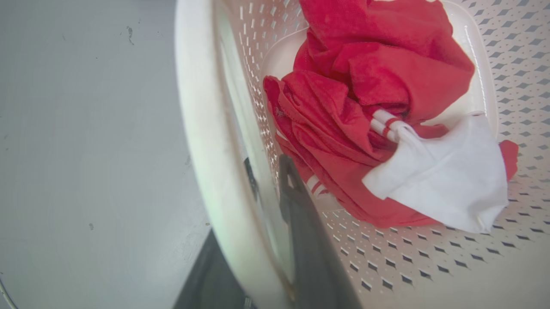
Question: quick q: the surface at column 467, row 158 under 0.3 m from the cam? Answer in JSON.
Answer: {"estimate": true}

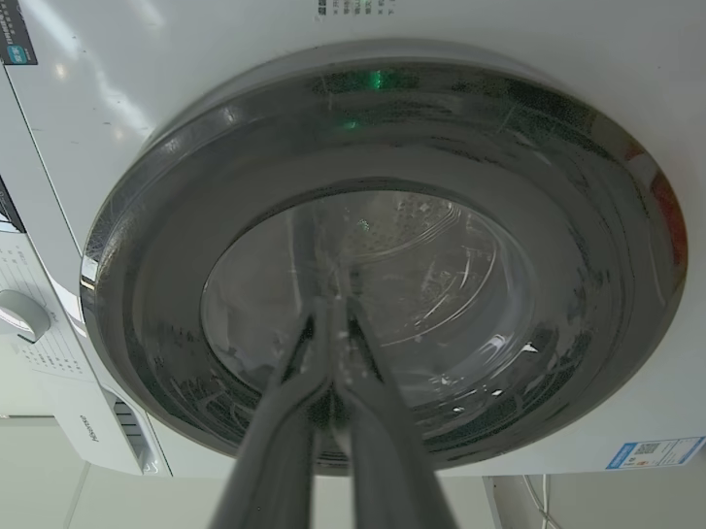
Question: quick q: the surface at column 26, row 108 under 0.2 m from the cam? Answer in JSON.
Answer: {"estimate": false}

